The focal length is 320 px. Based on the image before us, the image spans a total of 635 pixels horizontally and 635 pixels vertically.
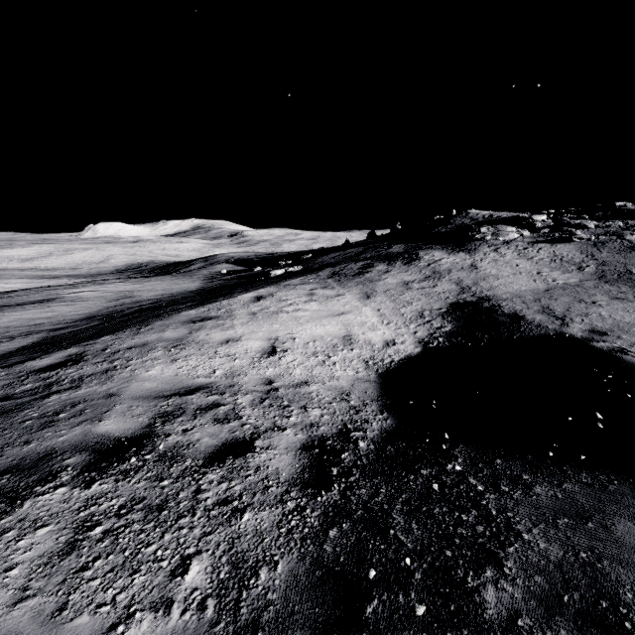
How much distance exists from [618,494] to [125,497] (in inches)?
168

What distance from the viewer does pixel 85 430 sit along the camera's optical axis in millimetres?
3766

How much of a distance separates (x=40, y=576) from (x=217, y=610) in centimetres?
117

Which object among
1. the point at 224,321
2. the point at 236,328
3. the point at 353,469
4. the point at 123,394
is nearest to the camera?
the point at 353,469

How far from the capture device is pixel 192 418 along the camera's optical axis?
426cm

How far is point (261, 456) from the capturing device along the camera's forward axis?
353 centimetres

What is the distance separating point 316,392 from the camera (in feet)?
18.5

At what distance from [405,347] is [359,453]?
5.13 metres

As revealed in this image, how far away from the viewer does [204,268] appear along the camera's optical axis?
3988 cm

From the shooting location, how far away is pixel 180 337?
7496 millimetres

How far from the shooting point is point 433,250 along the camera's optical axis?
20062 millimetres

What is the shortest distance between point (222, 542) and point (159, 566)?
432 millimetres

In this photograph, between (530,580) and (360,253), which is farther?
(360,253)

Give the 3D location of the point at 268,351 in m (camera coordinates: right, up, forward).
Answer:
(-1.10, -0.77, 7.12)

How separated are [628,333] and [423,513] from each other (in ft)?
27.8

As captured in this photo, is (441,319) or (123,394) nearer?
(123,394)

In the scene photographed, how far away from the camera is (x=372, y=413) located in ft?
16.4

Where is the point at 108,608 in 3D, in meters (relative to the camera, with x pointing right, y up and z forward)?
(-1.23, -1.72, 1.87)

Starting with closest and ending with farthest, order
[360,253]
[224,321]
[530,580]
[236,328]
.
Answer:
[530,580] < [236,328] < [224,321] < [360,253]

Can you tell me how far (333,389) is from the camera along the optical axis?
586cm

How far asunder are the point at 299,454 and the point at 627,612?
270 cm

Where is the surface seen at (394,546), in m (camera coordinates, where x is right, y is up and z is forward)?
(0.57, -1.71, 2.37)

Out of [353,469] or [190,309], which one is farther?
[190,309]
